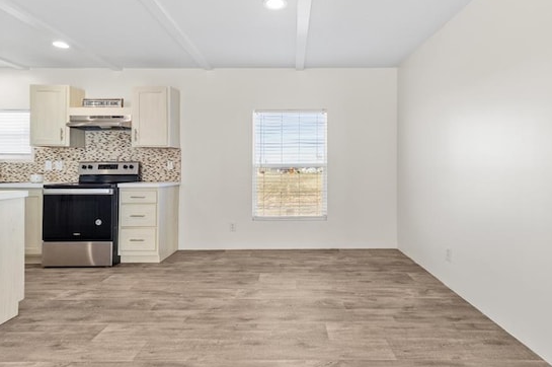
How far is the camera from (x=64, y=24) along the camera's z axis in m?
3.33

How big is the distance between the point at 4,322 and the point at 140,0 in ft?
8.27

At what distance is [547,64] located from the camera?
73.4 inches

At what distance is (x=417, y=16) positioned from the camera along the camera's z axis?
3044 millimetres

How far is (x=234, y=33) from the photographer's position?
3.48m

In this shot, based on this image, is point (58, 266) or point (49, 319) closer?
point (49, 319)

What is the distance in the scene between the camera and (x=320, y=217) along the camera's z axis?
4.75 m

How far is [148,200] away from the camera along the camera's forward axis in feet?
13.6

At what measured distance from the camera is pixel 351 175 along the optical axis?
471cm

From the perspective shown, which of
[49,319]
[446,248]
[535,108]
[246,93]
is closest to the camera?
[535,108]

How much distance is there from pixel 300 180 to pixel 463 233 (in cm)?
233

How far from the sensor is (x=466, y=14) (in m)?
2.79

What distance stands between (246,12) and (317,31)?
0.77m

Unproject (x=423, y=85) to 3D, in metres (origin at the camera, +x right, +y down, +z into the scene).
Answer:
(1.58, -1.05, 3.69)

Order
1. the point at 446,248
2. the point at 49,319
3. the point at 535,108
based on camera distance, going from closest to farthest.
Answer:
the point at 535,108, the point at 49,319, the point at 446,248

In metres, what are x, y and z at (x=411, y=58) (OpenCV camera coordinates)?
(1.60, -1.47, 4.06)

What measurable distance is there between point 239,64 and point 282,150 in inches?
49.0

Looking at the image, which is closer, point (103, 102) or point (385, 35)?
point (385, 35)

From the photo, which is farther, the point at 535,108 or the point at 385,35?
the point at 385,35

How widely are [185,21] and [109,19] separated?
68cm

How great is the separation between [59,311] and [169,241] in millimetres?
1831

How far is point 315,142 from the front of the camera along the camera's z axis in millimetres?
4766

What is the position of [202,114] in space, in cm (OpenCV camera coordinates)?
(-99, -94, 475)
